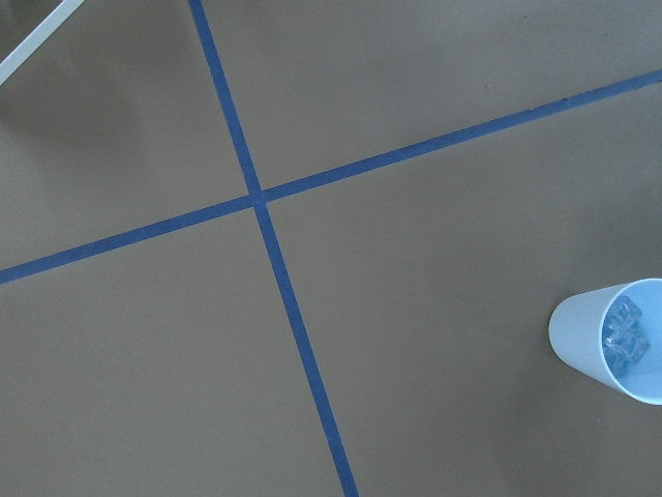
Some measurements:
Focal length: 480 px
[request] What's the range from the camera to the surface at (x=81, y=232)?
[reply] Somewhere near 0.365 m.
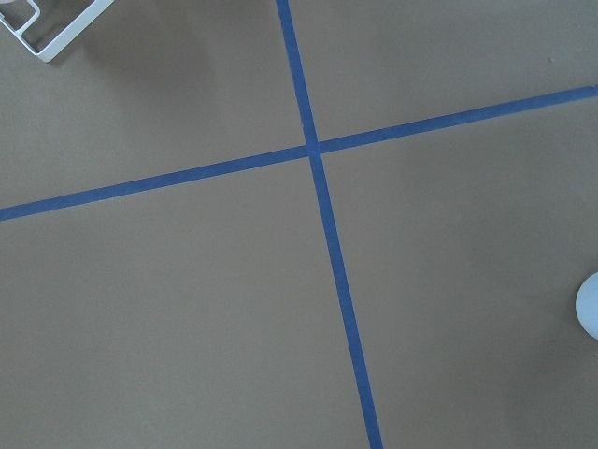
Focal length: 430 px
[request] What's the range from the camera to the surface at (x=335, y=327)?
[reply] Somewhere near 0.352 m.
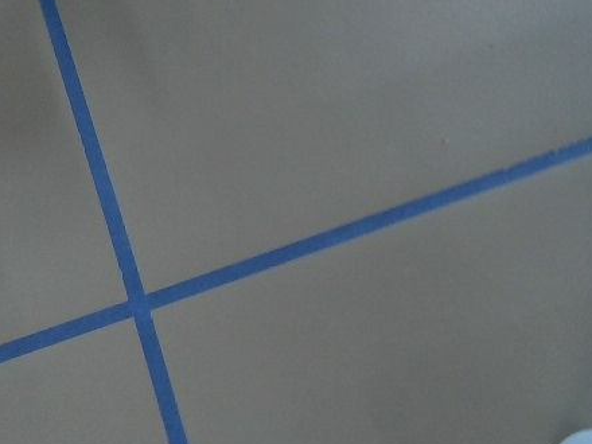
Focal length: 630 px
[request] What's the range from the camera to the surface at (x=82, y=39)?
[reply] Somewhere near 0.387 m.
